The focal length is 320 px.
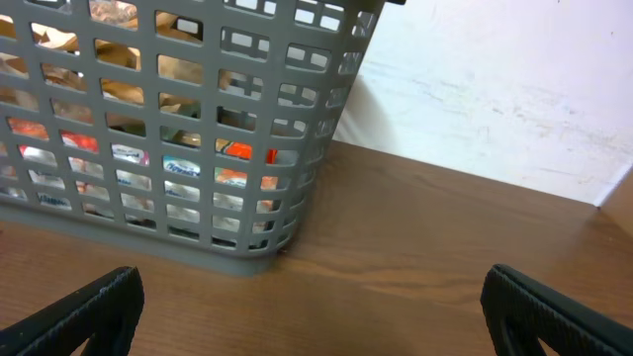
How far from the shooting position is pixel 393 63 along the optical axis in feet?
1.808

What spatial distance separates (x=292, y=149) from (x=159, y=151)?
9.1 centimetres

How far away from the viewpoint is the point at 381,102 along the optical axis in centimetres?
58.7

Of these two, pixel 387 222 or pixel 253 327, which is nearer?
pixel 253 327

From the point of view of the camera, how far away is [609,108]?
1.803ft

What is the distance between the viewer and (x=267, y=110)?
0.193 m

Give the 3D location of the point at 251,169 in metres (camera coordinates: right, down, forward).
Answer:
(-0.042, -0.005, 0.219)

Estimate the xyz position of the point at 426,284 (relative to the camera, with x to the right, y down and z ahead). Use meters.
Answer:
(0.123, 0.118, 0.349)

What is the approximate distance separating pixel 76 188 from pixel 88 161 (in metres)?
0.036

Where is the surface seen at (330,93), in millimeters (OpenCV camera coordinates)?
(11, -52, 200)

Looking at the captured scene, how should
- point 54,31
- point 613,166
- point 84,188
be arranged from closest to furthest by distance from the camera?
point 54,31 < point 84,188 < point 613,166

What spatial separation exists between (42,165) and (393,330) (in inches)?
12.48

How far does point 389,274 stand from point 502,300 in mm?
278

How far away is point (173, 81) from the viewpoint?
0.187 m

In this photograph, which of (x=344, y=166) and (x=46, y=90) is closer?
(x=46, y=90)

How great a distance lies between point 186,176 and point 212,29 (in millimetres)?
104

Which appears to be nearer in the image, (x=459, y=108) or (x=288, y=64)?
(x=288, y=64)

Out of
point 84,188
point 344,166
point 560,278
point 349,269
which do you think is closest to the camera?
point 84,188

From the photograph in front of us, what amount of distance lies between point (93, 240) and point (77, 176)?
0.088 meters

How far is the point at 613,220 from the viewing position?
600 mm

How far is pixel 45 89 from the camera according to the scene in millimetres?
201

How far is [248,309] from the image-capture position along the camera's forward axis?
277mm

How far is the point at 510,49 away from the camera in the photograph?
0.522m
